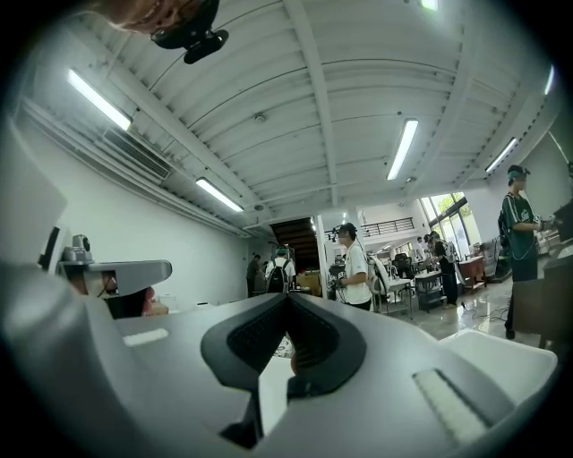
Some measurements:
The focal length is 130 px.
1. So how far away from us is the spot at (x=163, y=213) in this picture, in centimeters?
approx. 220.3 centimeters
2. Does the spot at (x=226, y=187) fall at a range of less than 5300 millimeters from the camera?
yes
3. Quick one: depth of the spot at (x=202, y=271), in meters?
approx. 2.885 meters
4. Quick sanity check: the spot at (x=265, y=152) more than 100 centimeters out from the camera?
yes
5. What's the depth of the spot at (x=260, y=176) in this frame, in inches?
approx. 93.0 inches
